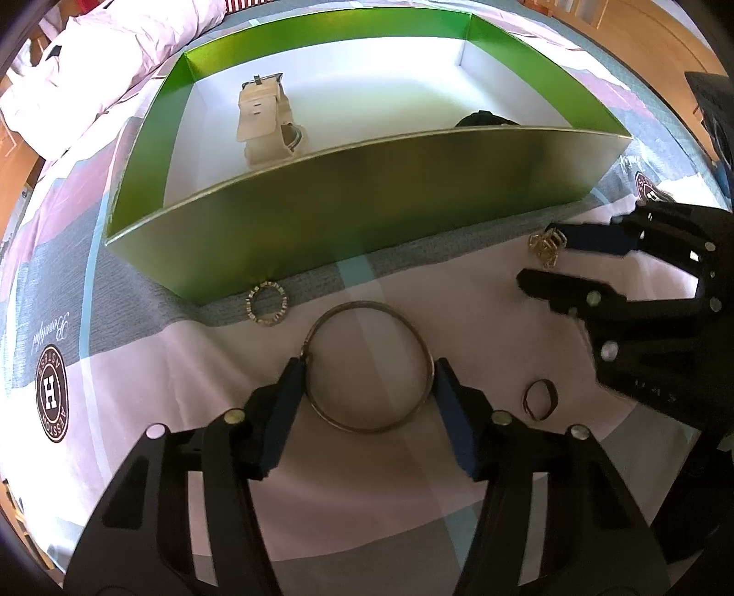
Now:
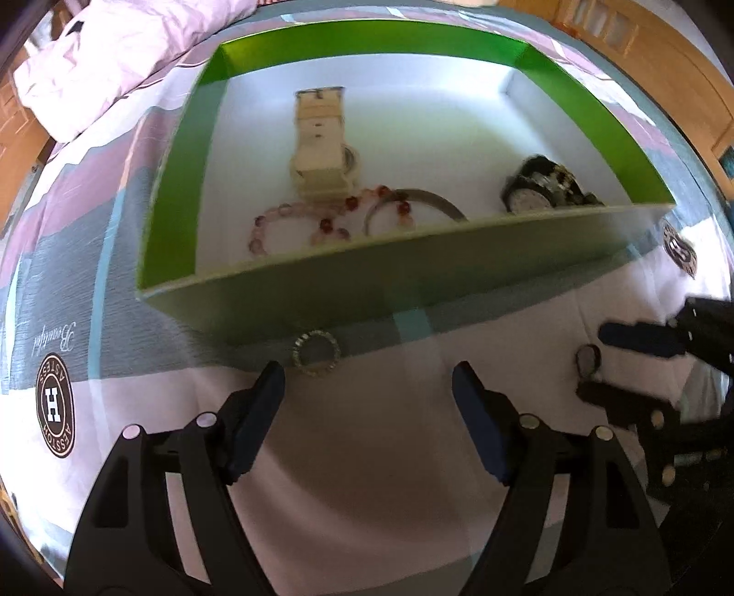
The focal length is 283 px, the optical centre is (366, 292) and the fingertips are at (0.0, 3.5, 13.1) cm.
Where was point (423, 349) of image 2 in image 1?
[367, 292]
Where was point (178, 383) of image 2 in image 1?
[152, 347]
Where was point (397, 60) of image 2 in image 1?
[351, 46]
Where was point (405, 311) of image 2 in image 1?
[348, 259]
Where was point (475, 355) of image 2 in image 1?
[418, 294]
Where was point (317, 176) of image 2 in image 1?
[260, 148]
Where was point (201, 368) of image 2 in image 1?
[170, 326]
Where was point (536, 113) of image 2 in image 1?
[489, 78]
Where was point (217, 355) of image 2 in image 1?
[182, 312]
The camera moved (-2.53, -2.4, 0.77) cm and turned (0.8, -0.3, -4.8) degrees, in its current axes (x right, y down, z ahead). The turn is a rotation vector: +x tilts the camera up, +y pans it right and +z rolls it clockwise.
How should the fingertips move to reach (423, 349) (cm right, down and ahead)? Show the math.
Match in image 1: (367, 292)
Lens distortion: small
Corrected for the turn = (367, 292) rotated by (-0.8, 0.3, 4.8) degrees = (368, 296)
Shift in x = 368 - 423 = -55 px
Pixels from centre = 368 - 366 = 2 px
Depth = (focal length * move right - pixels from centre * move ahead) / shift = (283 * (-2.53) - 2 * 0.77) / (-55) = (-715.99 - 1.54) / (-55) = -717.53 / (-55) = 13.0 cm
Right of the camera = (x - centre x) * depth / focal length = (423 - 366) * 13.0 / 283 = 2.6 cm
Down from the camera = (y - centre y) * depth / focal length = (349 - 292) * 13.0 / 283 = 2.6 cm
Offset = (right, down, depth) - fingertips = (2.6, 2.6, 13.0) - (0.0, 3.5, 13.1) = (2.6, -0.9, -0.1) cm
Is that point where the fingertips would close? maybe
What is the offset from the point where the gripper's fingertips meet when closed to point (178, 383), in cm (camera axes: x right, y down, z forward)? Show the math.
Match in image 1: (152, 347)
Lens distortion: too large to triangulate
Depth by eye ≈ 11.4 cm
Right of the camera ≈ -9.5 cm
Down from the camera ≈ 4.6 cm
Offset = (right, down, depth) - fingertips = (-9.5, 4.6, 11.4) - (0.0, 3.5, 13.1) = (-9.5, 1.1, -1.7) cm
Is that point where the fingertips would close? no
